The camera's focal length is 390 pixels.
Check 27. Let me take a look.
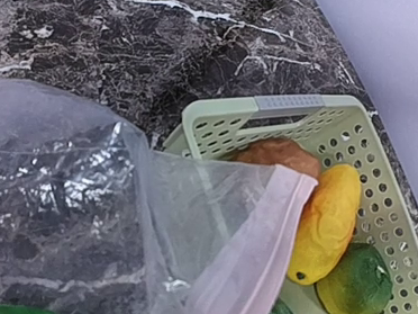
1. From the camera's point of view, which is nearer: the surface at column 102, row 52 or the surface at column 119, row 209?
surface at column 119, row 209
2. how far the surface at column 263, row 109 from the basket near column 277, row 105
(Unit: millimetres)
15
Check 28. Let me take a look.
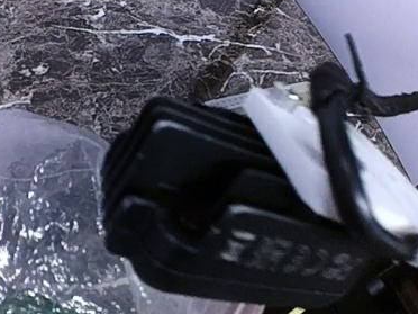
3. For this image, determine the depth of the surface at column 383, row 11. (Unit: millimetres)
563
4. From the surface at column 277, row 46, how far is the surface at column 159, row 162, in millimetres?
493
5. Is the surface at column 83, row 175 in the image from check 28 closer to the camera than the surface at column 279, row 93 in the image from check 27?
yep
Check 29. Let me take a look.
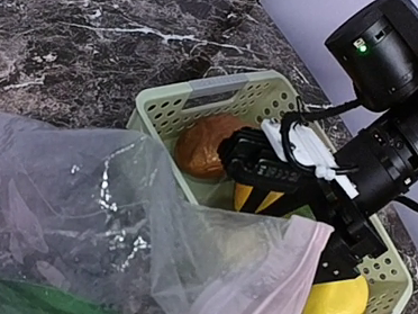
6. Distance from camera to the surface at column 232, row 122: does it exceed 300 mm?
yep
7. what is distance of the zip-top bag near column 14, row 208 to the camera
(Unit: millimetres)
262
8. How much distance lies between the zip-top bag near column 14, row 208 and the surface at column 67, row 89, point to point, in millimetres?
152
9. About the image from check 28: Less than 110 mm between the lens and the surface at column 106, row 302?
nope
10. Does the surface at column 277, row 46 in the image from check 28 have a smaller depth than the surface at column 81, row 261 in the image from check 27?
nope
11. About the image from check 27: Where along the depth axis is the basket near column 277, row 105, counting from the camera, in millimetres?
270
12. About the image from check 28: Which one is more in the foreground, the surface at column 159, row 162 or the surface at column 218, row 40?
surface at column 159, row 162
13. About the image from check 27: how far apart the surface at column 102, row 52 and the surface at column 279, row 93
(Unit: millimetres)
200
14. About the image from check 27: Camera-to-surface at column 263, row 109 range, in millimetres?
261
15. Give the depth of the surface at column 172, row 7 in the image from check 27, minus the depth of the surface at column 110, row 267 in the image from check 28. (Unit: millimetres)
113
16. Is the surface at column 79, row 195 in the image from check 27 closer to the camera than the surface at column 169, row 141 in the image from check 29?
yep
